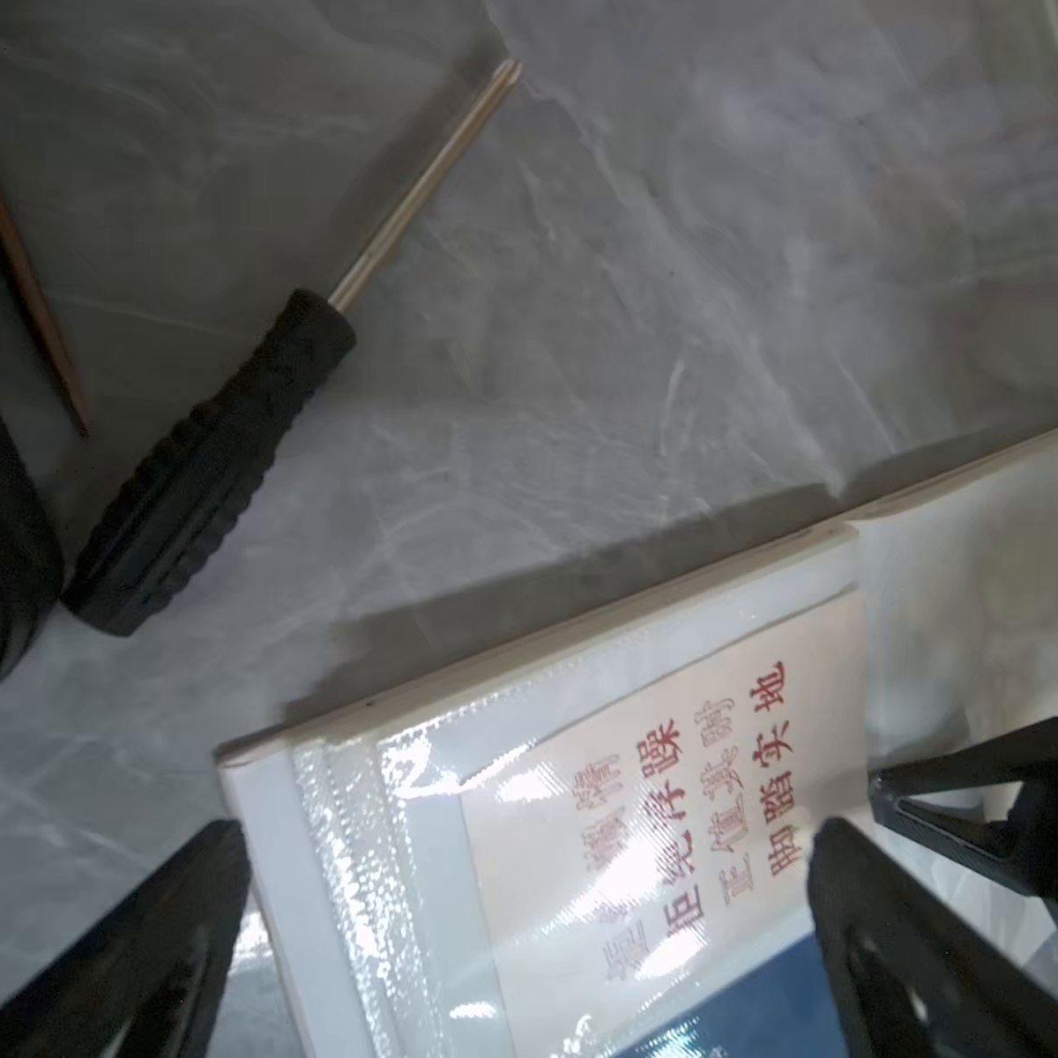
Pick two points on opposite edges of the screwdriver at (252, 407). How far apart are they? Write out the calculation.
True span: about 15.0 cm
Opposite edges: (89, 623), (516, 61)
Apparent span = sqrt((516 - 89)^2 + (623 - 61)^2) = 706 px
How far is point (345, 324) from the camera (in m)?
0.123
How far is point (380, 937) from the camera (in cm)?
15.5
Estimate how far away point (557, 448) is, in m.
0.162
